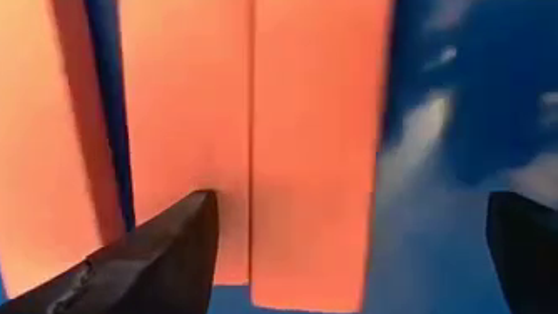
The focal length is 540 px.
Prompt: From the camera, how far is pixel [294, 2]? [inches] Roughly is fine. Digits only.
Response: 4

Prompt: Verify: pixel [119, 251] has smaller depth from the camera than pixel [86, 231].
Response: yep

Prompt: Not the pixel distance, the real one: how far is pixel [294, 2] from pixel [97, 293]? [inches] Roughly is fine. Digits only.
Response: 2

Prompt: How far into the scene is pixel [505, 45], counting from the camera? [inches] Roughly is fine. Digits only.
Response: 4

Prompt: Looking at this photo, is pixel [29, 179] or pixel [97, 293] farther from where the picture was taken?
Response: pixel [29, 179]

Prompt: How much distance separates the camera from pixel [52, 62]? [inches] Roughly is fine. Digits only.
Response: 4

